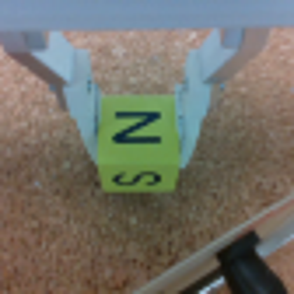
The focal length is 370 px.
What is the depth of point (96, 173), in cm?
19.3
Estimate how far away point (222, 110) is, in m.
0.21
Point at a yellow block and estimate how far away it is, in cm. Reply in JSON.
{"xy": [138, 148], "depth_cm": 16.5}
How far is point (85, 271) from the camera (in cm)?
17.0
